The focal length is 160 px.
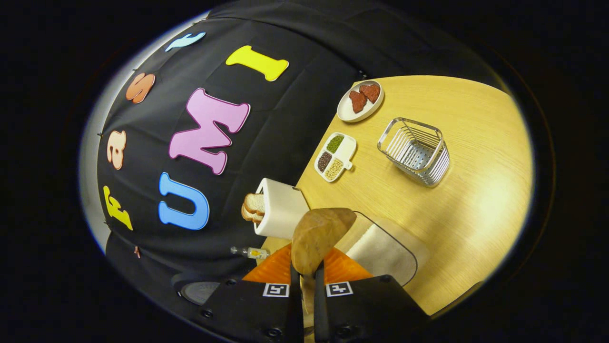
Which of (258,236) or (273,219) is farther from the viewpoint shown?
(258,236)

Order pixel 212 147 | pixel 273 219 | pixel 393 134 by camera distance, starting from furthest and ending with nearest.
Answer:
pixel 212 147
pixel 273 219
pixel 393 134

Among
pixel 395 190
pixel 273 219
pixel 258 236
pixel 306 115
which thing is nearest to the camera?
pixel 395 190

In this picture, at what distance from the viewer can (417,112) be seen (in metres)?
0.263

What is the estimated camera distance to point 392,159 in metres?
0.232

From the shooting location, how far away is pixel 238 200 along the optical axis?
683 millimetres

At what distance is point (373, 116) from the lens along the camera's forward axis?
39.2cm

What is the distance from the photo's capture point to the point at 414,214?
0.722ft

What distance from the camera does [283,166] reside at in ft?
2.339

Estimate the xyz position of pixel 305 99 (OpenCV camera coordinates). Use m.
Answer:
(-0.002, -0.406, 0.647)

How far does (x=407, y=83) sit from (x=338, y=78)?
0.492 m

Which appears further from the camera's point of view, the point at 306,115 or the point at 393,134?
the point at 306,115

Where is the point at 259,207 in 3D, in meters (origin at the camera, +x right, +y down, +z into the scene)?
(-0.131, 0.107, 0.416)

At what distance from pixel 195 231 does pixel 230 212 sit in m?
0.272

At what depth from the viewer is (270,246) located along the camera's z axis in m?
0.639

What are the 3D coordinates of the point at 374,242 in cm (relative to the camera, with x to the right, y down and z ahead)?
(13.6, 15.0, 25.3)

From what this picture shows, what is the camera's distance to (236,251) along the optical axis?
1.780ft

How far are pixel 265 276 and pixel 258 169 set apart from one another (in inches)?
25.16

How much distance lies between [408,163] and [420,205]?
0.095 metres

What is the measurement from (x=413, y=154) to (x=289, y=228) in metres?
0.396

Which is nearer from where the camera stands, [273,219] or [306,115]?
[273,219]

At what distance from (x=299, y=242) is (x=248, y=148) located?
2.050ft

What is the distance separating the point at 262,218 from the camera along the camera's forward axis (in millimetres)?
411
